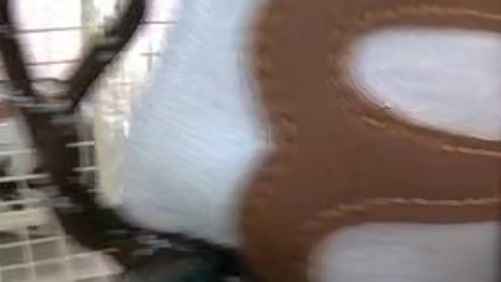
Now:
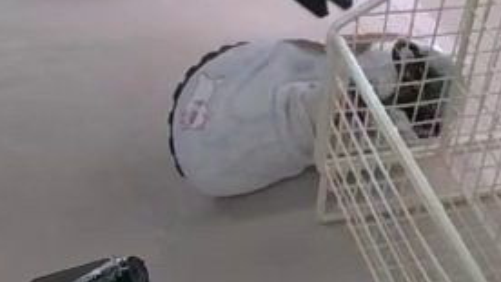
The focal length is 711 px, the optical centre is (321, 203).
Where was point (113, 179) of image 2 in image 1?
out of view
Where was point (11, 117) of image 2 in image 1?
out of view
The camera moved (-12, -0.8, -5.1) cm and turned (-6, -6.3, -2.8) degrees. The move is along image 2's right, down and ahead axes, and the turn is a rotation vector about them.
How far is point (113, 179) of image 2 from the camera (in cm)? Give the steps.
In image 1: out of view, so can't triangulate
Estimated depth ≈ 39.3 cm
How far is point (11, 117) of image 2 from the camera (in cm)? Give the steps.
In image 1: out of view, so can't triangulate
Estimated depth ≈ 42.2 cm
